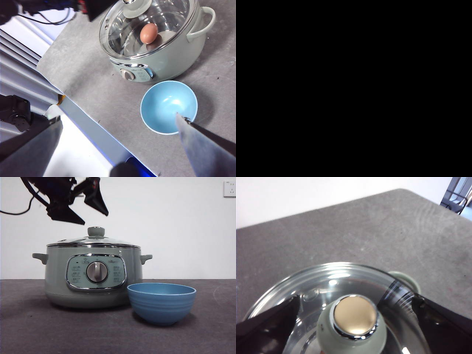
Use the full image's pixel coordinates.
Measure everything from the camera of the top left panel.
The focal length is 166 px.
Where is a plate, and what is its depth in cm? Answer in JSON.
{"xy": [169, 107], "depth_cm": 39.5}
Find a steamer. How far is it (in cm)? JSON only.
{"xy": [162, 51], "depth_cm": 32.8}
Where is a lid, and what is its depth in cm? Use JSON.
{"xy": [147, 25], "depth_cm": 43.3}
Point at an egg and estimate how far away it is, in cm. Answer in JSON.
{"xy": [149, 33], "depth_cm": 42.7}
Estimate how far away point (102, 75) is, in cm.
57.2
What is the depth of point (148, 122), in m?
0.373
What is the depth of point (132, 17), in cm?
36.7
